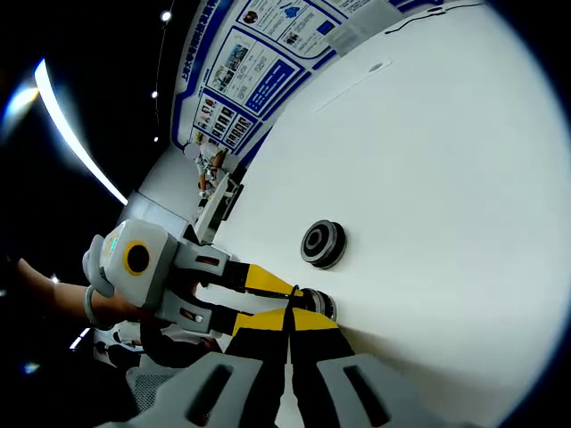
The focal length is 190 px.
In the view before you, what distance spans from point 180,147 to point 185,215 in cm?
171.4

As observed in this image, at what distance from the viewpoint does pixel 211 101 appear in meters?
2.411

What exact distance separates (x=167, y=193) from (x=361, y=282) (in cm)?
476.0

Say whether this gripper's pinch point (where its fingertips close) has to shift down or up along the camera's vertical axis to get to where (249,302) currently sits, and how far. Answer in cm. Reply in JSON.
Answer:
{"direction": "down", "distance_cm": 5.4}

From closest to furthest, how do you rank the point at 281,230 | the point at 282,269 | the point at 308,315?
the point at 308,315
the point at 282,269
the point at 281,230

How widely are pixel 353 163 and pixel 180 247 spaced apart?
0.210 metres

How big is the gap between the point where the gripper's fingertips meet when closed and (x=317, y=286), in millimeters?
43

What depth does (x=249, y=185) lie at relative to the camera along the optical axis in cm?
63.6

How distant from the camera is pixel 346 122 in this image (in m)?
0.271

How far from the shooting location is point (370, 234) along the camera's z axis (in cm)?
14.3

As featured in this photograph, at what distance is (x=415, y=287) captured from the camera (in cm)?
9.1

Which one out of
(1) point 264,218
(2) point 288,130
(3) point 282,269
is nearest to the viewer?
(3) point 282,269

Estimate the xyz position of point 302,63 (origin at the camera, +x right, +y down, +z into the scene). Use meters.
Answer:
(0.150, -1.791, 1.601)

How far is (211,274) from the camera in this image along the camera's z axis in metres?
0.150

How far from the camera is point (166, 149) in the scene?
3.823 meters

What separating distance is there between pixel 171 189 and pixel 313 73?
3.891m

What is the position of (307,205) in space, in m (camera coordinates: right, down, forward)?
(0.024, -0.020, 0.246)

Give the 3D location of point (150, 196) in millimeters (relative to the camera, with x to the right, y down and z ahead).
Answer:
(-3300, -572, 3597)

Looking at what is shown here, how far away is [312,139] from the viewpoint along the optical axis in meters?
0.357

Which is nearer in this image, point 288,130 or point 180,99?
point 288,130

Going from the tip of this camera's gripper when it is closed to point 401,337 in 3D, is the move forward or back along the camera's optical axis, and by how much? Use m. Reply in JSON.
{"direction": "back", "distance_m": 0.045}

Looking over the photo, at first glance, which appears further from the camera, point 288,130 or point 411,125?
point 288,130

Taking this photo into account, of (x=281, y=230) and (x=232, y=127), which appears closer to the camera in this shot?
(x=281, y=230)

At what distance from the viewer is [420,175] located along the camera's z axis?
122mm

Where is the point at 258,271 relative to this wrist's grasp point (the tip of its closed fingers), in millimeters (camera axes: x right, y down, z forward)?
(-28, -22, 19)

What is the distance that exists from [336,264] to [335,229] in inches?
1.19

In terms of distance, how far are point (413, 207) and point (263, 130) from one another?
3118 millimetres
